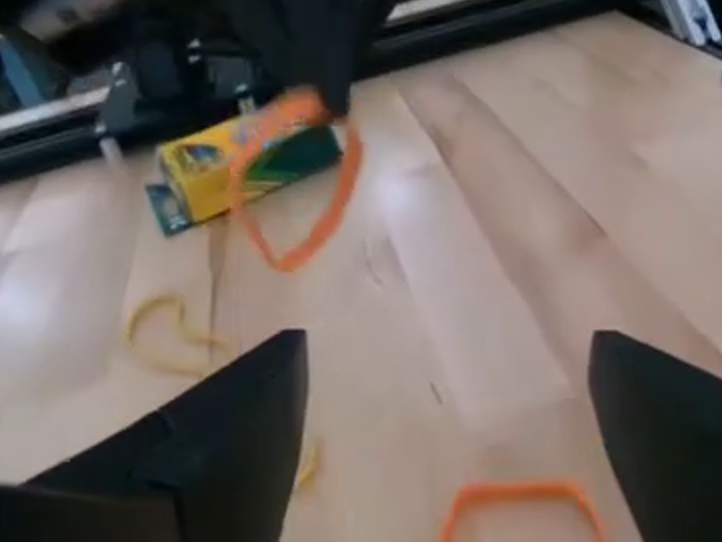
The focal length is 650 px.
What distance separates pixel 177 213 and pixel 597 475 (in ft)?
0.93

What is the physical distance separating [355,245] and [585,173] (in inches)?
4.91

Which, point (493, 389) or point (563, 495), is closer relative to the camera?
point (563, 495)

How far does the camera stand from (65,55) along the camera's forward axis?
8.94 inches

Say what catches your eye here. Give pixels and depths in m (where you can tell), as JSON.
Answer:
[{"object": "yellow band", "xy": [169, 337]}, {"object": "yellow-and-green crayon box", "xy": [231, 167], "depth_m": 0.376}]

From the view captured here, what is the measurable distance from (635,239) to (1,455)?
0.28 meters

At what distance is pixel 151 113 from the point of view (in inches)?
19.35

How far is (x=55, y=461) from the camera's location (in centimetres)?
25.9

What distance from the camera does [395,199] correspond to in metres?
0.35

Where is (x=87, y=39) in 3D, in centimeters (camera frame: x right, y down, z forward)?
(-9.5, -8.1, 22.7)

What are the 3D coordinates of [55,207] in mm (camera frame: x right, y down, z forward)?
(-209, -44, 452)

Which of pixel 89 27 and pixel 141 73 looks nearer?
pixel 89 27

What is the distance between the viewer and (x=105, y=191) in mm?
453

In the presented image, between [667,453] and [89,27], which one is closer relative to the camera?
[667,453]

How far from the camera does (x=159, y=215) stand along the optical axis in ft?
1.29

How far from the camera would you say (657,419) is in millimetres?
82

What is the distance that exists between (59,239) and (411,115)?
9.39 inches

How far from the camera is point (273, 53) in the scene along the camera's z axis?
0.585 feet
